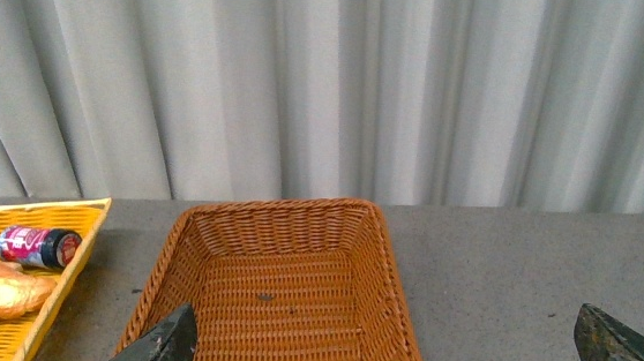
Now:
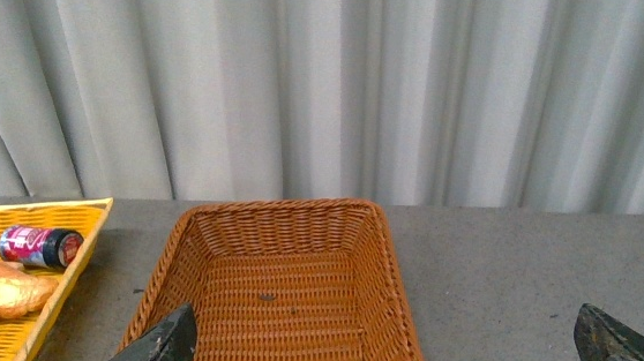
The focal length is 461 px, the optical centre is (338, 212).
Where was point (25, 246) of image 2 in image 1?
[24, 246]
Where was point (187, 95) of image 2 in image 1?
[185, 95]
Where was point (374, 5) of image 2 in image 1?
[372, 4]
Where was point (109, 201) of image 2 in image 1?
[107, 201]
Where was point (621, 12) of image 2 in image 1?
[618, 11]
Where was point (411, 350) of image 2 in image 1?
[409, 349]
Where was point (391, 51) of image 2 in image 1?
[389, 51]
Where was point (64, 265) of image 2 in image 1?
[62, 266]
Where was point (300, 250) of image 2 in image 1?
[298, 250]
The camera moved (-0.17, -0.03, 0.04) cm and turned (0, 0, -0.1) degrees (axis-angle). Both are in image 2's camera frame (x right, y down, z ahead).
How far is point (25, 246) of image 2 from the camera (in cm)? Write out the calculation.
In image 1: (24, 246)
Lens distortion: small
Corrected for the turn = (24, 246) rotated by (0, 0, 0.1) degrees = (24, 245)
Disparity in x = 24 - 25 = -1 px, too small to triangulate
Depth by eye ≈ 53.2 cm
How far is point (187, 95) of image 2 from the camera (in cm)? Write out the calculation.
In image 1: (185, 95)
Lens distortion: small
Corrected for the turn = (185, 95) rotated by (0, 0, 0.1) degrees = (185, 95)
Disparity in x = 185 - 187 = -2 px, too small to triangulate
Depth by eye ≈ 64.2 cm
